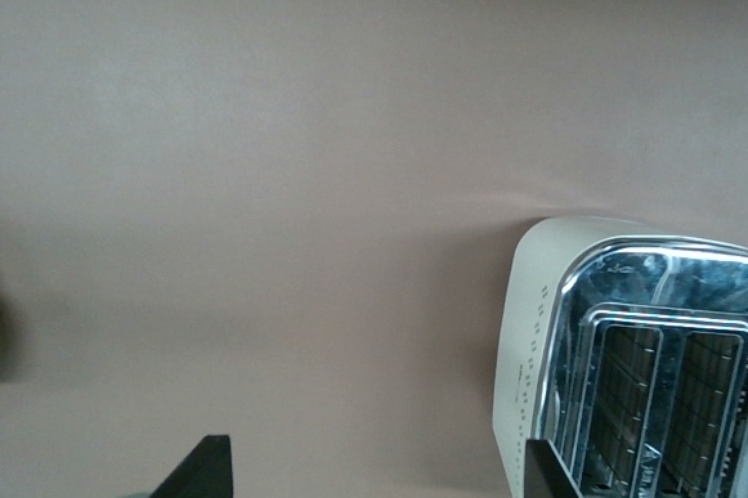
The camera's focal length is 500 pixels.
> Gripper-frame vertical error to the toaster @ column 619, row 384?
It's 47 millimeters down in the gripper's frame.
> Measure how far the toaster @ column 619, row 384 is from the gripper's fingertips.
It's 255 millimeters.
